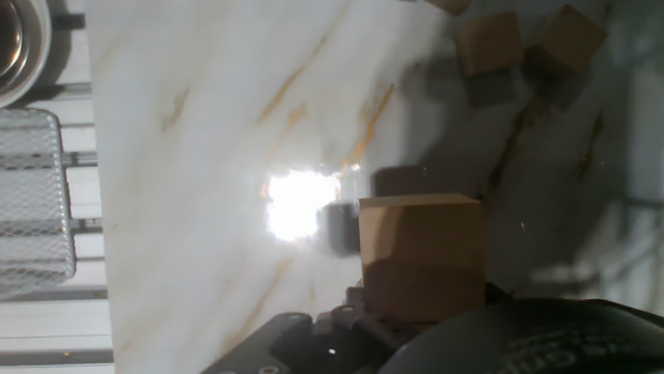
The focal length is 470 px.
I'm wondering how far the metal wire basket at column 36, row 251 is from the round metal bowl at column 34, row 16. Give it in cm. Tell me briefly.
Approximately 15.2 cm.
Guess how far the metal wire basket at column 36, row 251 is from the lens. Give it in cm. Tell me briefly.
It's roughly 31.7 cm from the lens.
